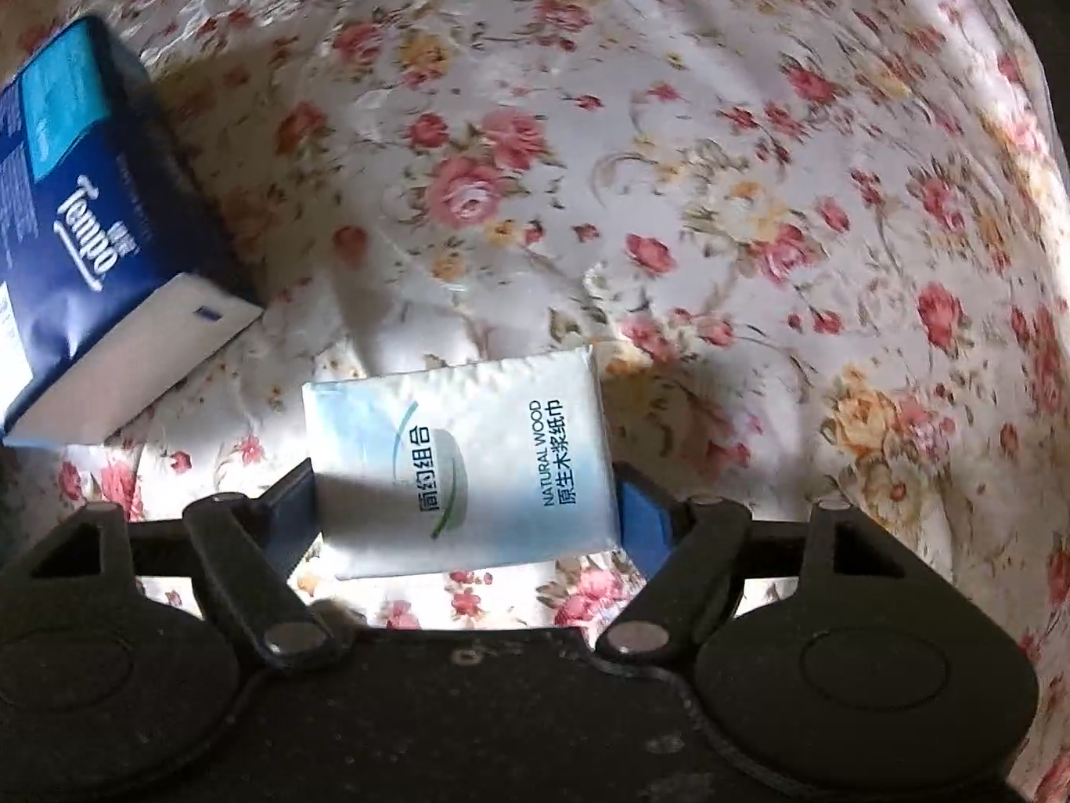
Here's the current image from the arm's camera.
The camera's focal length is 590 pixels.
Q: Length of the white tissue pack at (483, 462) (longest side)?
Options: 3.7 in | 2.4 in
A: 2.4 in
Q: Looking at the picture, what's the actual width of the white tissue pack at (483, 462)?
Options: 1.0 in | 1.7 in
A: 1.7 in
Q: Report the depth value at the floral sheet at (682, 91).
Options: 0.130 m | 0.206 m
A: 0.206 m
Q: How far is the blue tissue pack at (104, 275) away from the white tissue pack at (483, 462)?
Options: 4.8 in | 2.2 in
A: 4.8 in
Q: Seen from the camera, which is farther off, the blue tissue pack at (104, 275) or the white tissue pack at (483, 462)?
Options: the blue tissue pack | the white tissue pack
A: the blue tissue pack
